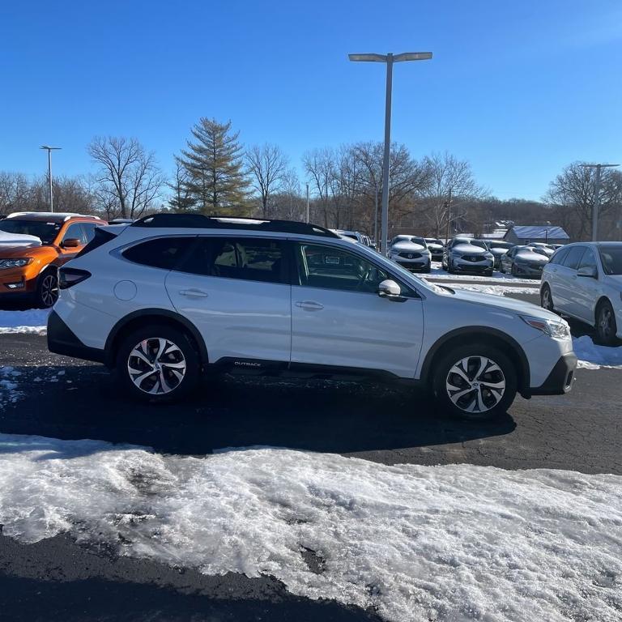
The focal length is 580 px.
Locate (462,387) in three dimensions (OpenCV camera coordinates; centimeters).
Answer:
(137, 69, 525)

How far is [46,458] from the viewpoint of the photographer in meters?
4.12

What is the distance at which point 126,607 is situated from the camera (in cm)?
259

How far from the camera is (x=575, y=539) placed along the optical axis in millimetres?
3195

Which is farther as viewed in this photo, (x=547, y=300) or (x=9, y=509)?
(x=547, y=300)

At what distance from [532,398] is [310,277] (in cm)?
277

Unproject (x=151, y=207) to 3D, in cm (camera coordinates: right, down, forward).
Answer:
(-1700, -1097, 6181)

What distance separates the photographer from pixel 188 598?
2656 mm

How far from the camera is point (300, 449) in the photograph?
4480 millimetres

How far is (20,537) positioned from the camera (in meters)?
3.13

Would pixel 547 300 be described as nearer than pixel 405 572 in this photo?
No

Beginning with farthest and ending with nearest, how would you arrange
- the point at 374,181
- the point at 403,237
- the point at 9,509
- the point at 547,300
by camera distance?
the point at 374,181, the point at 403,237, the point at 547,300, the point at 9,509

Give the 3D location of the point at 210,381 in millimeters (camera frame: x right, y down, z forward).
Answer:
(-1118, 783, 6500)

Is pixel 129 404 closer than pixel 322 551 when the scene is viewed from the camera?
No

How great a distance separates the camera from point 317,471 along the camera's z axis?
13.2 feet

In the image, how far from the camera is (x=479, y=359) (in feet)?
17.1

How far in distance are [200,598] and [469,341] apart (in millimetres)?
3422

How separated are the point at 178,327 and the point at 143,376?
0.55 metres

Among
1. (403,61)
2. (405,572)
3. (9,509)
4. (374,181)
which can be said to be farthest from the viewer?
(374,181)

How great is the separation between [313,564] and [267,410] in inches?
103

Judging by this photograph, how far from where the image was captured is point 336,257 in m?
5.45

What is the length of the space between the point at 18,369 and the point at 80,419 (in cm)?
211

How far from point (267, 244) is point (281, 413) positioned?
63.0 inches
